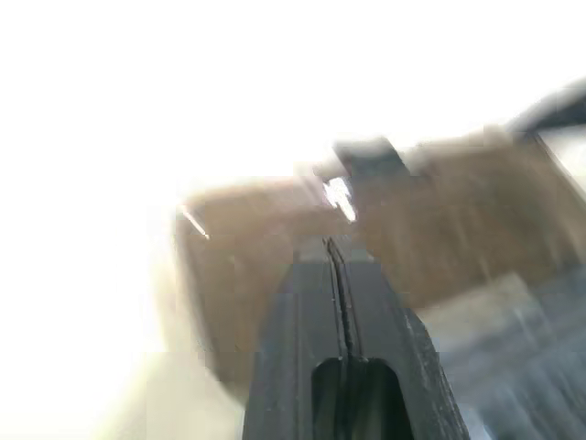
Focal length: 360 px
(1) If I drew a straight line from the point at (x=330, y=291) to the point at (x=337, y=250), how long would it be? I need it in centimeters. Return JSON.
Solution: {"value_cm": 1.3}
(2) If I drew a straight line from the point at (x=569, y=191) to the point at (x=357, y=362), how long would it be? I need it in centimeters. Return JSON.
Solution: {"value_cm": 21.2}
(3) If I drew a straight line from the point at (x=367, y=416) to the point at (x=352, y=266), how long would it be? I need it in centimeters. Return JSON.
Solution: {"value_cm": 2.8}
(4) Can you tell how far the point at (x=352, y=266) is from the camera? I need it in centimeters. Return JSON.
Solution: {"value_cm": 7.4}
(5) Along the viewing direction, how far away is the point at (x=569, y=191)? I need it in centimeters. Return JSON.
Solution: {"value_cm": 20.4}
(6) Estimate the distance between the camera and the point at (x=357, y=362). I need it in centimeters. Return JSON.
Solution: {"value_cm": 5.8}
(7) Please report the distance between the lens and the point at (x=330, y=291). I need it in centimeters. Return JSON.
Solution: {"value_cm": 6.9}
